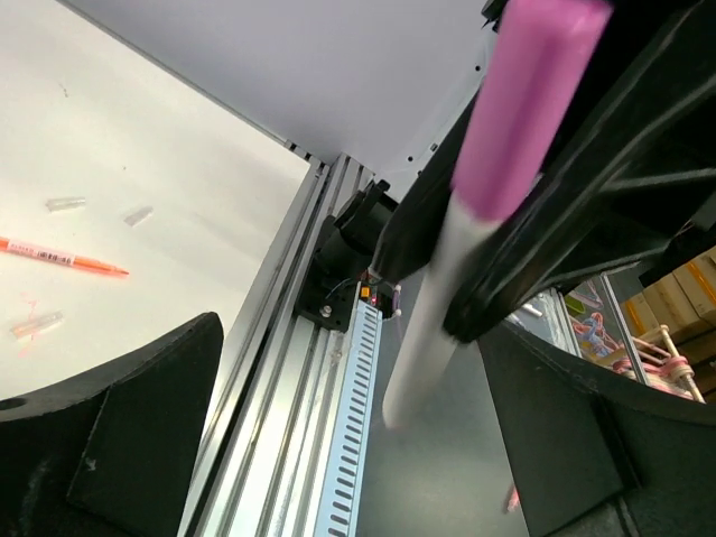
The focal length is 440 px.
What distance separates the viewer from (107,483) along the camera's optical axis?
0.08 metres

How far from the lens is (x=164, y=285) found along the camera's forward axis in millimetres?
429

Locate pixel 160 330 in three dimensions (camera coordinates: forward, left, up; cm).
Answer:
(39.8, 18.0, -5.6)

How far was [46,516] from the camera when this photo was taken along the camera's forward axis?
0.07 m

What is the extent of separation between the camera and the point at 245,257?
516mm

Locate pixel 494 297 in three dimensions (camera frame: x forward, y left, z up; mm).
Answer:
(70, -22, -5)

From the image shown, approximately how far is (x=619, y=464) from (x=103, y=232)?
466mm

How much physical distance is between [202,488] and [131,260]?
0.22 meters

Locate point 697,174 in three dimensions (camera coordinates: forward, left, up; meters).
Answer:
(0.093, -0.074, 0.020)

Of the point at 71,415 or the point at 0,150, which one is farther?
the point at 0,150

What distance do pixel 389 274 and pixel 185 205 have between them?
48.1 centimetres

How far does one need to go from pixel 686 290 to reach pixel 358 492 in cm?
389.6

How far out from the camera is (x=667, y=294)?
3491 millimetres

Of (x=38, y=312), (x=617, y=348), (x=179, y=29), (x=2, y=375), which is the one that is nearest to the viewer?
(x=2, y=375)

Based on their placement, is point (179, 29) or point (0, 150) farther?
point (179, 29)

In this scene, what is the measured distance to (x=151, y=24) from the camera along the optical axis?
0.71 meters

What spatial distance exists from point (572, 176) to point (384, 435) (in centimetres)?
43.9

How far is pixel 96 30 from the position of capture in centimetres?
62.7

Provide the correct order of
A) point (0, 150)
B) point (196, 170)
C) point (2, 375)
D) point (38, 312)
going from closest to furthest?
point (2, 375)
point (38, 312)
point (0, 150)
point (196, 170)

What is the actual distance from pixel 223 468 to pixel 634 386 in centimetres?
34.7

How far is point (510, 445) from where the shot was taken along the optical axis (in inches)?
4.77

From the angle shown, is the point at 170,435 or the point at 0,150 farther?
the point at 0,150

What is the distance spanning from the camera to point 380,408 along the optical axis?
484mm
